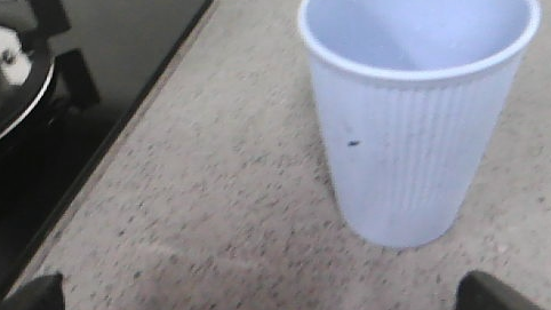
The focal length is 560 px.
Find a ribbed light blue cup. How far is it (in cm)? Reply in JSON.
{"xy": [417, 37], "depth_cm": 24.6}
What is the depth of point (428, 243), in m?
0.258
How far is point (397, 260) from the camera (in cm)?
25.5
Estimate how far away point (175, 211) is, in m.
0.291
